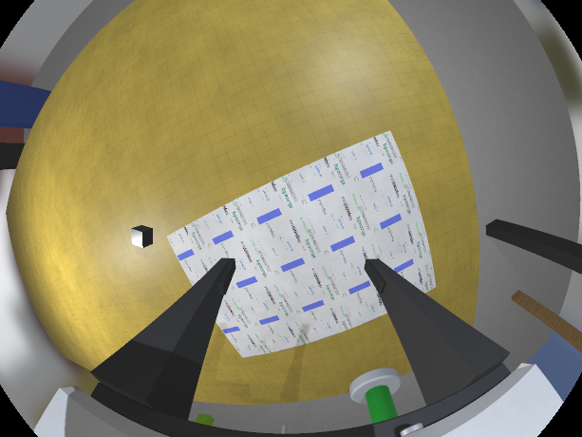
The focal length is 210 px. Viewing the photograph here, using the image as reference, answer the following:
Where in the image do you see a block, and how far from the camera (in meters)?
(141, 236), 0.212 meters

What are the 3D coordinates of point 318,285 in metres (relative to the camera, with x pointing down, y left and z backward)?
(0.078, -0.032, -0.230)

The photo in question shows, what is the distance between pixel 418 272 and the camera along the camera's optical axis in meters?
0.22

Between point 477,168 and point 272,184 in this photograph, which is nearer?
point 272,184

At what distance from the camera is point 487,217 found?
107.7 cm

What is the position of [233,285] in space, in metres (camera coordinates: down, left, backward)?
(0.082, 0.071, -0.238)

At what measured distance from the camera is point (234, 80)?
196 mm

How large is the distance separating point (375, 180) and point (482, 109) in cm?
175.1

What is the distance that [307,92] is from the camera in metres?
0.20

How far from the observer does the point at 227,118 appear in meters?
0.20

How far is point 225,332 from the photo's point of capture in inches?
9.95

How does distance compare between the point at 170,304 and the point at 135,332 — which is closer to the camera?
the point at 170,304

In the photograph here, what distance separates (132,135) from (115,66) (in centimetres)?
16.9

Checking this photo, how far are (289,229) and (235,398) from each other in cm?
36.1

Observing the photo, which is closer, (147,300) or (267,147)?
(267,147)

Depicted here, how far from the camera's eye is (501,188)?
3.370ft

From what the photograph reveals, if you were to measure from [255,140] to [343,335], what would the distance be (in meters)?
0.27

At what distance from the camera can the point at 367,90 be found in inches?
7.46
